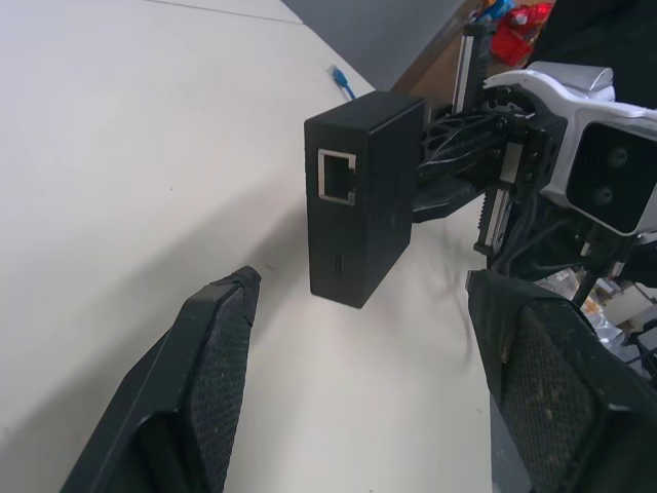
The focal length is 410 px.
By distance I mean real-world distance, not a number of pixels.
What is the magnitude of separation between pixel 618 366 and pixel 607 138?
0.14 meters

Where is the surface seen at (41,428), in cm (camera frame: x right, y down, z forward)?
(-7.8, 4.9, 11.0)

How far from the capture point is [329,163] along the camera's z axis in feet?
0.35

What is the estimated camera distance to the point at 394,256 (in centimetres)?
14.0

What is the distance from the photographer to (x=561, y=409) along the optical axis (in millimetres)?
63

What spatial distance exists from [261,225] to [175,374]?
170 mm

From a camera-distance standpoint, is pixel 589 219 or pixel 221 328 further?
pixel 589 219

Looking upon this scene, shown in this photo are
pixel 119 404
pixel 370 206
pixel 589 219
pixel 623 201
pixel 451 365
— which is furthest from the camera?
pixel 451 365

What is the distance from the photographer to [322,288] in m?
0.13

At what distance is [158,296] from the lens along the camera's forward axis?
158 mm

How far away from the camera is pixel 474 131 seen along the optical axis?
170 millimetres

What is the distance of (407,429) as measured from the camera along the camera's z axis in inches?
7.70

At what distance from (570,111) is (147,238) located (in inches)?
7.58

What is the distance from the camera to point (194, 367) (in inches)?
2.49

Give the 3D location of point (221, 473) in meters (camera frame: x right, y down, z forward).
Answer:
(-0.019, 0.040, 0.071)

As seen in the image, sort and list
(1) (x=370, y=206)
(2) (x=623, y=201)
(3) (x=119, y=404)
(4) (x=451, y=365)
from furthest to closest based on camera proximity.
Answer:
(4) (x=451, y=365) → (2) (x=623, y=201) → (1) (x=370, y=206) → (3) (x=119, y=404)

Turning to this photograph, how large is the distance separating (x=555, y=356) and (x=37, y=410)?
13.0cm

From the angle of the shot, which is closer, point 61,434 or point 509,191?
point 61,434

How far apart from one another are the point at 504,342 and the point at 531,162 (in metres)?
0.12

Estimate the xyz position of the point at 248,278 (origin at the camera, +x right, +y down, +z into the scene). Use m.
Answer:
(-0.020, 0.007, 0.100)

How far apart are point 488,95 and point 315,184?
124mm

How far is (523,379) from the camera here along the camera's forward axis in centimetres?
7.4

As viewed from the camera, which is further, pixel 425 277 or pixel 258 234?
pixel 425 277
